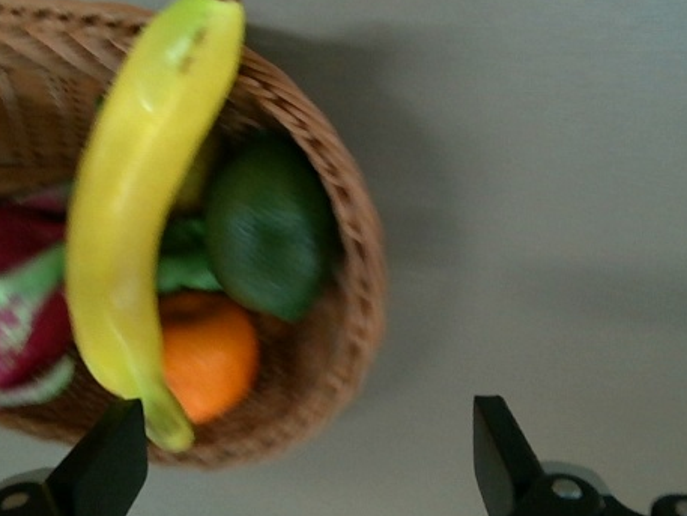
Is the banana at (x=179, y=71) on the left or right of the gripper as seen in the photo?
Left

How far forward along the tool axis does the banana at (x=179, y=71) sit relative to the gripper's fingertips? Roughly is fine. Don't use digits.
Six centimetres

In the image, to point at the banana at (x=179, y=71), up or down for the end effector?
Up

